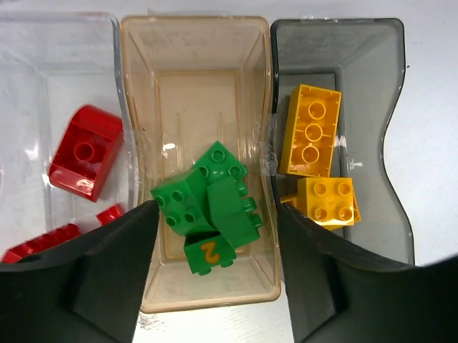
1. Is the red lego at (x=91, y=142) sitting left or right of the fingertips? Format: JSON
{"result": "left"}
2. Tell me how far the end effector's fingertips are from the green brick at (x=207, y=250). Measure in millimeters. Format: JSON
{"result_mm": 44}
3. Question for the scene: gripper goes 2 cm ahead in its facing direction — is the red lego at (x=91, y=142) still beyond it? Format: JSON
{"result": true}
